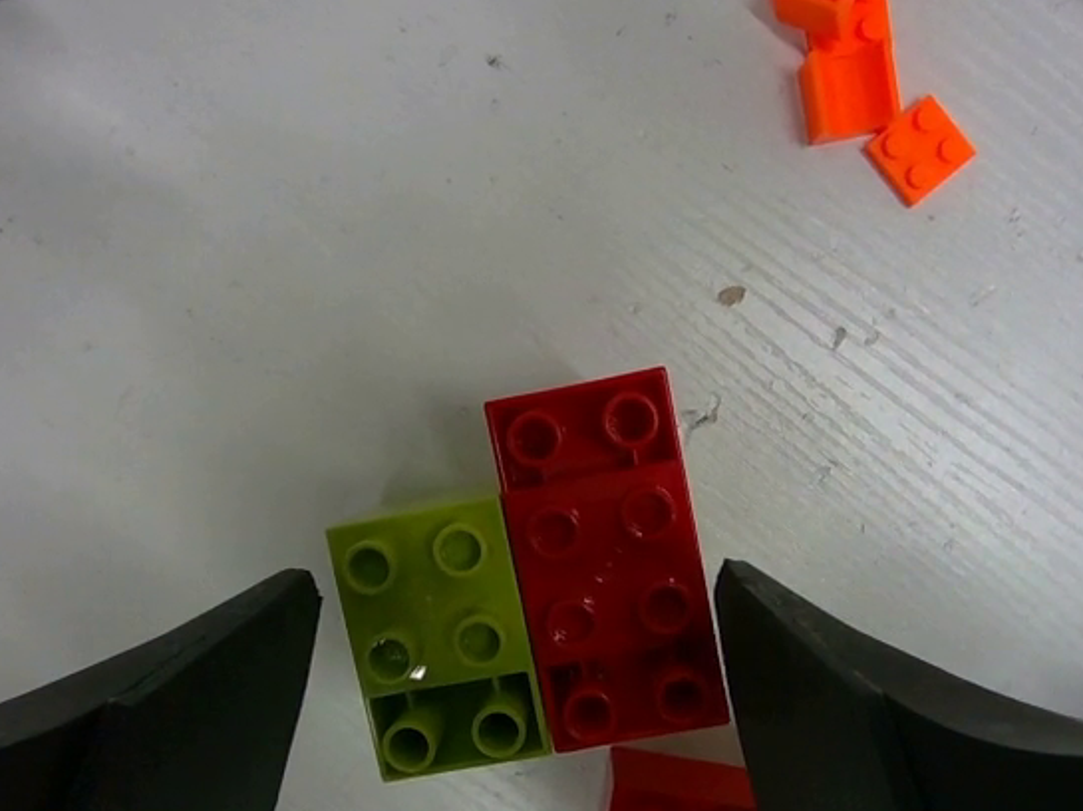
Which way, left or right in the camera's view, would the orange lego near (921, 152) move if kicked on the side turned away from the joined lime brick near (426, 579)?
Answer:
left
With image x growing to the right, if the target is the orange lego near (921, 152) and the gripper is at the joined lime brick near (426, 579), is the error (target x minus gripper x) negative or positive?
Answer:
positive
Suppose the wrist-camera picture is spun 180 degrees. Of the orange lego near (921, 152) or the joined lime brick near (426, 579), which ends up closer to the image's top?
Answer:
the joined lime brick
Would it be a mistake to say the joined lime brick near (426, 579) is smaller than the orange lego near (921, 152)?
Answer:
yes
